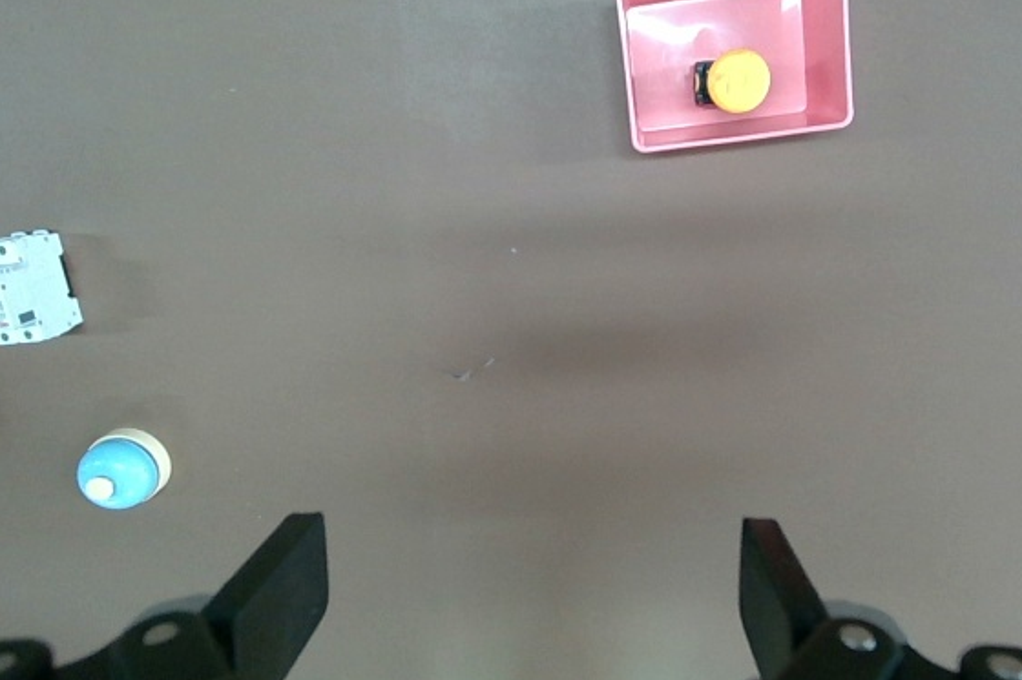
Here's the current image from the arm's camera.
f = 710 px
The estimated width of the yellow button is four centimetres.
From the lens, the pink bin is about fifty-one centimetres away.
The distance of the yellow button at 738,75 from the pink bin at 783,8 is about eleven centimetres.
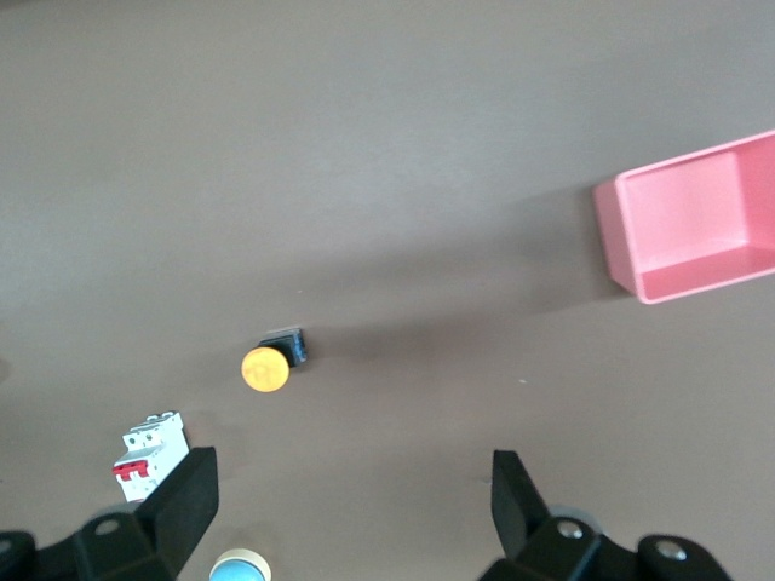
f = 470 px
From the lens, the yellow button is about thirty-nine centimetres away.
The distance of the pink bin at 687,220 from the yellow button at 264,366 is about forty-one centimetres.
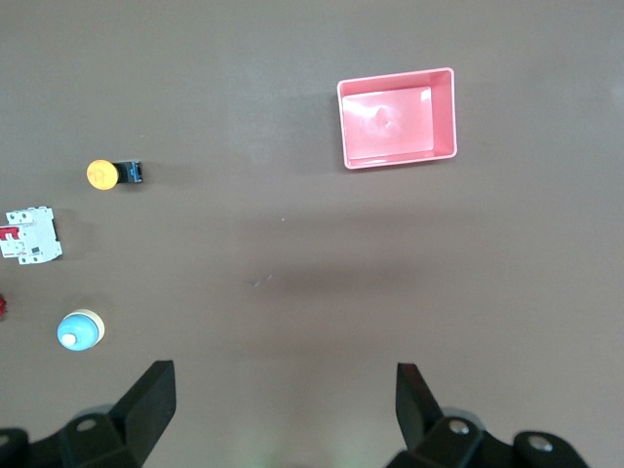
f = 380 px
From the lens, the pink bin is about fifty-four centimetres away.
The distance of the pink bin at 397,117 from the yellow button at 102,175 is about forty centimetres.
